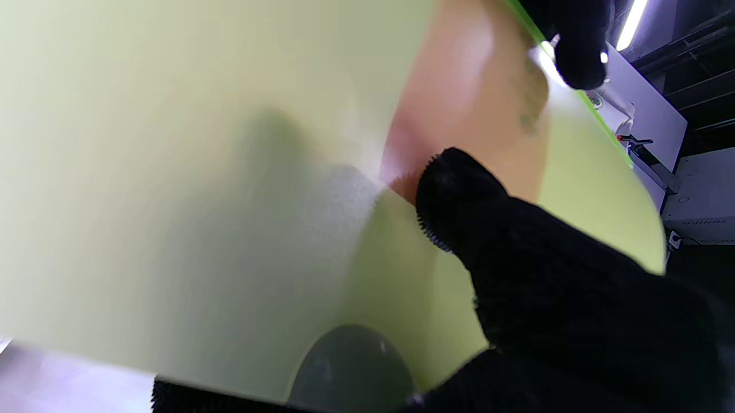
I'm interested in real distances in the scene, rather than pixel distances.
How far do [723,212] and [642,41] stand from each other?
2202 millimetres

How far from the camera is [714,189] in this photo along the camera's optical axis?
162.5cm

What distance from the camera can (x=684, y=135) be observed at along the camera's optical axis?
1958 millimetres

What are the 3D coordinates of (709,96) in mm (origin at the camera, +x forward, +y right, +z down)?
(1999, 2286, -745)

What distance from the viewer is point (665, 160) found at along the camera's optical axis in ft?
6.17

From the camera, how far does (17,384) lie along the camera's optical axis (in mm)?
370

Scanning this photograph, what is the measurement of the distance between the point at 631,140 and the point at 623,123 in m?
0.07

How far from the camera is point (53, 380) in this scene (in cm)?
38.8

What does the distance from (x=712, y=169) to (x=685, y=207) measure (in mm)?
231

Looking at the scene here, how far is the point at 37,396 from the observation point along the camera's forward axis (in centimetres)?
37.6

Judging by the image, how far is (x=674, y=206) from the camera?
5.953 ft

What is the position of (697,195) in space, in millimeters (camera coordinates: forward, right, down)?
(1697, 1867, -84)

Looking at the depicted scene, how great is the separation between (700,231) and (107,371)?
8.616ft

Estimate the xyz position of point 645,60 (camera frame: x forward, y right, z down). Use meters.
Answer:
(2.726, 2.523, -1.327)

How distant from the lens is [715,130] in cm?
187.7

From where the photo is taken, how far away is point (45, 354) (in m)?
0.39
